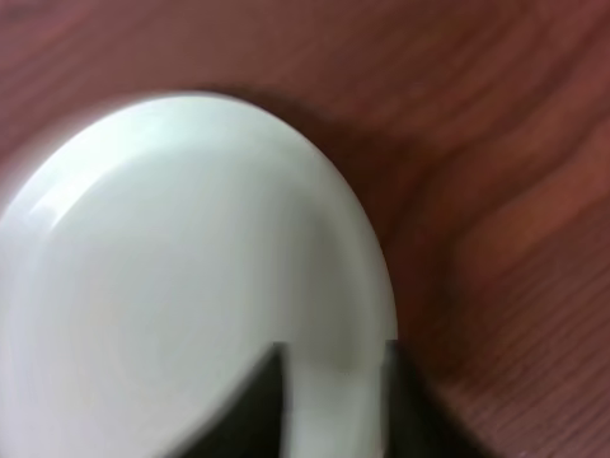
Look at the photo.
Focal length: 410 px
Measured from the camera, pixel (84, 347) is 0.17 metres away.
Measured from the camera, pixel (287, 233) is 0.15 metres away.
Measured from the camera, pixel (314, 307) is 0.14 metres away.
Measured from the camera, pixel (181, 368) is 0.15 metres away.
